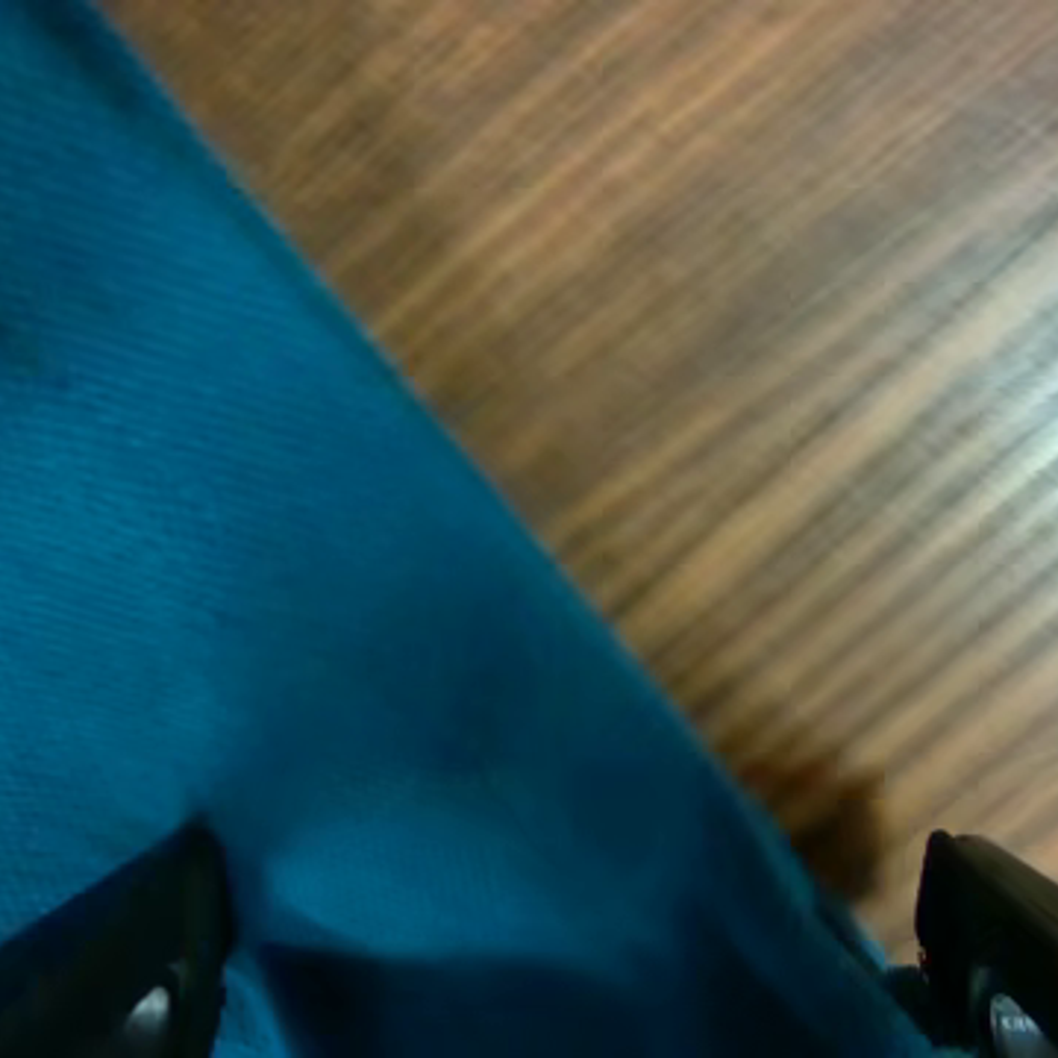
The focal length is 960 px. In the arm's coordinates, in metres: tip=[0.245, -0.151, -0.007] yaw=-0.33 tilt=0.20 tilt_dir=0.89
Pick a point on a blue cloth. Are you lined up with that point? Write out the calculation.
Blue cloth: at (110, 583)
Where the gripper would land: (589, 857)
Gap right in the picture ≈ -0.044 m
Gap up in the picture ≈ 0.030 m
Picture right, in the arm's axes = (cos(yaw), sin(yaw)) = (cos(-0.33), sin(-0.33)) = (0.946, -0.324)
Picture up, in the arm's axes = (-sin(yaw), cos(yaw)) = (0.324, 0.946)
Move = gap right × picture right + gap up × picture up = -0.044 × (0.946, -0.324) + 0.030 × (0.324, 0.946) = (-0.032, 0.043) m
Target = tip + move = (0.245, -0.151) + (-0.032, 0.043) = (0.213, -0.108) m
Length of the move = √((-0.032)² + 0.043²) = 0.054 m
Lined up (within 0.02 m)? 0.054 ≥ 0.02, so no
